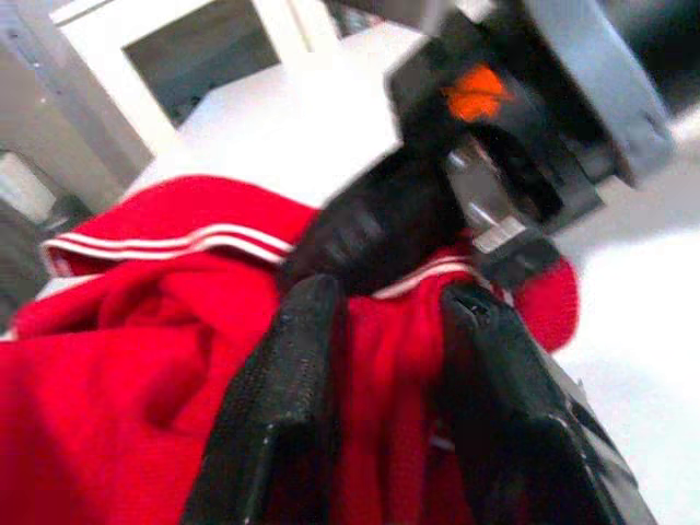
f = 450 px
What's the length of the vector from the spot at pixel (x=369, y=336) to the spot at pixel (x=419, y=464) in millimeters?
28 millimeters
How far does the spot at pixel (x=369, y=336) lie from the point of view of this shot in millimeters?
96 millimeters
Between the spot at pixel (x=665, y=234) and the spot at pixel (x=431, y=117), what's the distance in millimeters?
118 millimeters
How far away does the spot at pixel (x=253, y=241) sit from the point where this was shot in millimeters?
157 millimeters
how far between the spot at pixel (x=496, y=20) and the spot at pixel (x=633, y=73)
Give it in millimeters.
33 millimeters
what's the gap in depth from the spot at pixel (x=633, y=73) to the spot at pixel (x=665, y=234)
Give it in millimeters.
80 millimeters
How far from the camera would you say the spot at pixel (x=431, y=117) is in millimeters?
109 millimeters
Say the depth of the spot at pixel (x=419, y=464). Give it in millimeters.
78 millimeters
